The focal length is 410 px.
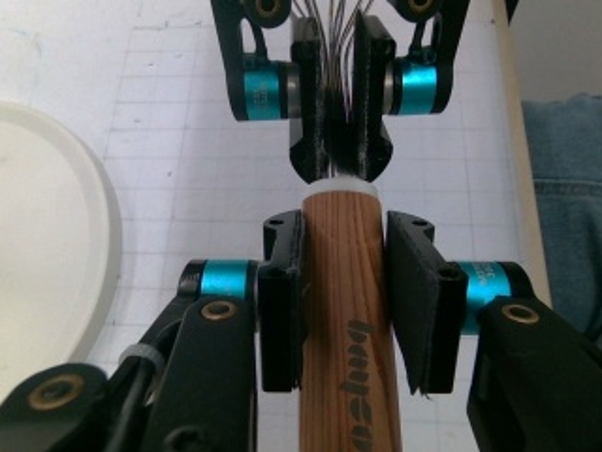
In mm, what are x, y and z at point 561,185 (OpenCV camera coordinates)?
(190, -29, 293)

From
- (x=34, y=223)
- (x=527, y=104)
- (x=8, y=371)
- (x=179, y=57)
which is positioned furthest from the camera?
(x=527, y=104)

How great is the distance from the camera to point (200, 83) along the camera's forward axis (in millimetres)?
260

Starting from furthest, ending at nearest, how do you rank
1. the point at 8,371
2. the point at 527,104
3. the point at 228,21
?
the point at 527,104, the point at 8,371, the point at 228,21

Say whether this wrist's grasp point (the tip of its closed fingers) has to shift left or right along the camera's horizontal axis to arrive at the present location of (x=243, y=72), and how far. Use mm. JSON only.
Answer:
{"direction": "left", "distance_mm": 25}

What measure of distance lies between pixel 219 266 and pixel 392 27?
242 millimetres

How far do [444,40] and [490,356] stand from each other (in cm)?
7.6

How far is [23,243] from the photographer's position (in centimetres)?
22.5

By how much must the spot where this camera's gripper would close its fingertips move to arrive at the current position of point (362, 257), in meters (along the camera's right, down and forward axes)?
(0.002, -0.001, -0.031)

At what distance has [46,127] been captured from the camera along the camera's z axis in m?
0.24

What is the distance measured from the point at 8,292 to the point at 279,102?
205mm

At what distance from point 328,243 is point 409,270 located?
0.02 metres

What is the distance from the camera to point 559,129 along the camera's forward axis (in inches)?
12.07

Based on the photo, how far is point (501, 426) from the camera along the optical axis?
0.06 metres

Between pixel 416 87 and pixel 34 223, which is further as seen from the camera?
pixel 34 223

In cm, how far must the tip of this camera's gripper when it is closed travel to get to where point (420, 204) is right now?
12.6

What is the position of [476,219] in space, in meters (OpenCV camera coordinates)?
(0.095, -0.004, 0.220)

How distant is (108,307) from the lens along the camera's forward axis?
0.718 ft

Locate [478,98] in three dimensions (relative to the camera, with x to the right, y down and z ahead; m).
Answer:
(0.106, -0.076, 0.241)

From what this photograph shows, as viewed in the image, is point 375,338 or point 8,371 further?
point 8,371

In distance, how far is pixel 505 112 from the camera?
23.7 cm

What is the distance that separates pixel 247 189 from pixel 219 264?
16.4cm

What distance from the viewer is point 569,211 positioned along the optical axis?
29.4 centimetres

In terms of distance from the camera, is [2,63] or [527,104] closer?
[2,63]

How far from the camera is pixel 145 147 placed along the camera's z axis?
24.9 centimetres

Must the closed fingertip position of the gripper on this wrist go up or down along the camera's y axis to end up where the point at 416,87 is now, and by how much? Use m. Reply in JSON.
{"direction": "up", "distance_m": 0.039}

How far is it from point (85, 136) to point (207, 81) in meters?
0.08
